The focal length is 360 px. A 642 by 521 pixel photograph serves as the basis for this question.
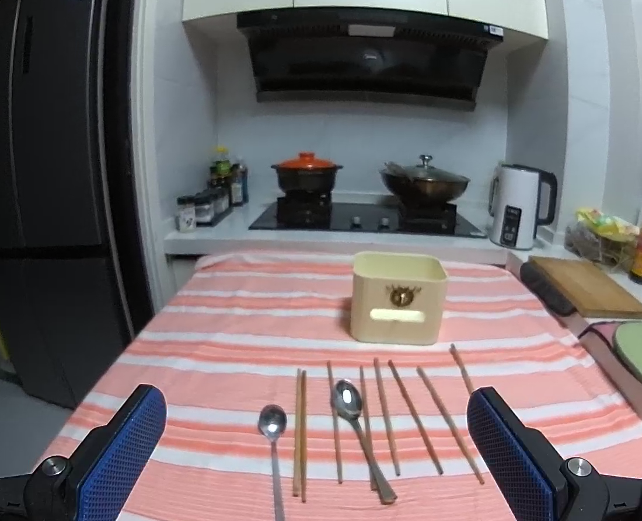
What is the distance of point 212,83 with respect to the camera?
1.324 metres

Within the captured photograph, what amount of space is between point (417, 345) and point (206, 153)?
1.129 m

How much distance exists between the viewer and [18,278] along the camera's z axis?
104.9cm

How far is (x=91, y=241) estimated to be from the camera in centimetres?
97.8

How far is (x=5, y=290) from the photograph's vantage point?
108.1 centimetres

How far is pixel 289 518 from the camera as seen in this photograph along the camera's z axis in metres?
0.294

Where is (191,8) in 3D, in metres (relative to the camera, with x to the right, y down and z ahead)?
(-0.430, -0.871, 0.952)

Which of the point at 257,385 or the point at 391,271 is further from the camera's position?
the point at 391,271

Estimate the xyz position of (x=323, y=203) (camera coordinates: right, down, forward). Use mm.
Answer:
(7, -200, 1251)

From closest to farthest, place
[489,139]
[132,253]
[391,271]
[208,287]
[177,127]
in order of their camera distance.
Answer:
[391,271] < [208,287] < [132,253] < [177,127] < [489,139]

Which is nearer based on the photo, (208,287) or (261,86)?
(208,287)

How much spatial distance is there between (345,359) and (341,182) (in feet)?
3.510

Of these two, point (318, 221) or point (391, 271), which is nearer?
point (391, 271)

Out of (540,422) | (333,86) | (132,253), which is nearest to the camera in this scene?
(540,422)

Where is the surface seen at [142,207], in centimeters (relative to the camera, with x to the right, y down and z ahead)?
(-50.3, -15.5, 92.5)

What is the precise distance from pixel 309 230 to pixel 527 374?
2.455 feet

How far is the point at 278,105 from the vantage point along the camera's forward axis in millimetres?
1417

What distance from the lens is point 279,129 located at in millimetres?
1452

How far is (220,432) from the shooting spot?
1.343 ft

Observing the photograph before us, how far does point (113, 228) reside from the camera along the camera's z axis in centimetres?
93.9

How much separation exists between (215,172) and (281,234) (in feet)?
1.617

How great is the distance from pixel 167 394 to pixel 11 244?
1.142 m

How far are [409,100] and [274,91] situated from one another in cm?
55.5
